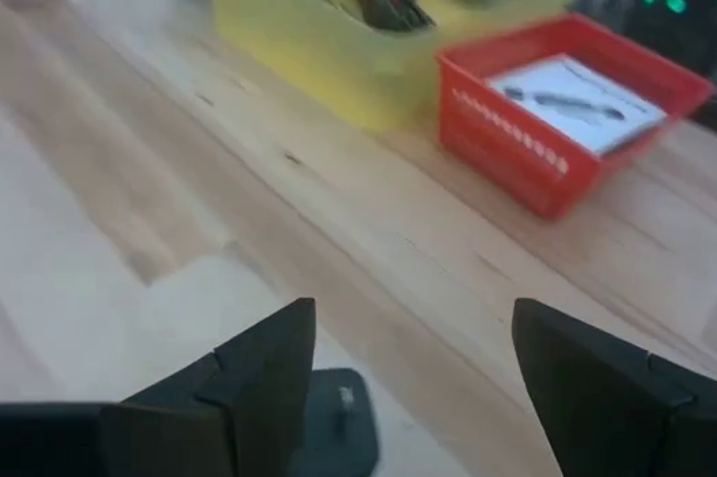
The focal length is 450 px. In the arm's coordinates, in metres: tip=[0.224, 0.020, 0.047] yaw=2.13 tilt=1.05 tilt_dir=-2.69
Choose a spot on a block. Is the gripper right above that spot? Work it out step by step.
Block: at (340, 418)
Spot straight below the gripper: (365, 412)
Gap right in the image ≈ -0.014 m
Gap up in the image ≈ -0.016 m
Image right, in the arm's axes = (cos(yaw), sin(yaw)) = (cos(2.13), sin(2.13)) = (-0.531, 0.848)
Image up, in the arm's axes = (-sin(yaw), cos(yaw)) = (-0.848, -0.531)
Move = gap right × image right + gap up × image up = -0.014 × (-0.531, 0.848) + (-0.016) × (-0.848, -0.531) = (0.021, -0.003) m
New position = tip + move = (0.224, 0.020) + (0.021, -0.003) = (0.245, 0.017) m
Length of the move = √(0.021² + (-0.003)²) = 0.021 m
Lined up (within 0.02 m)? 0.021 ≥ 0.02, so no
